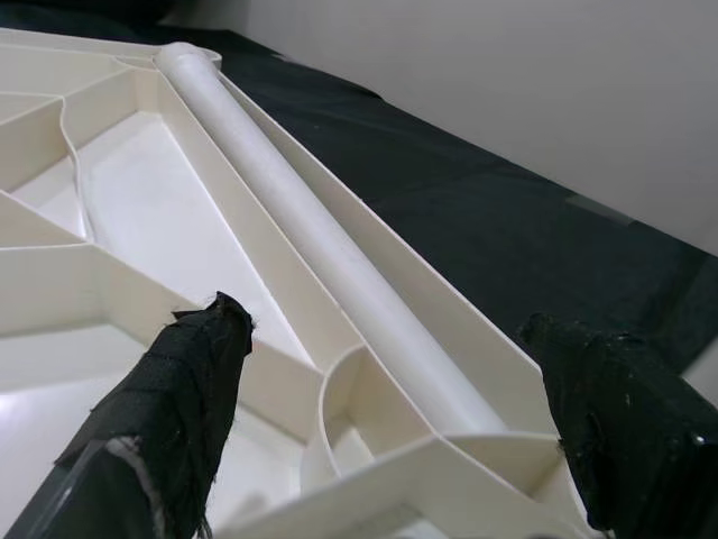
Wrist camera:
Between the spot at (x=141, y=71) and the spot at (x=324, y=233), the greater distance from the camera belongs to the spot at (x=141, y=71).
The distance separating the spot at (x=168, y=457) and the spot at (x=141, y=71) is roughly 401mm.
The spot at (x=159, y=66) appears at a camera distance of 383mm.
The estimated depth of the spot at (x=617, y=350) from the camera is 77mm.
For the spot at (x=168, y=457) versus the spot at (x=220, y=156), closer to the camera is the spot at (x=168, y=457).
The estimated depth of the spot at (x=594, y=511) from the camera is 76mm.
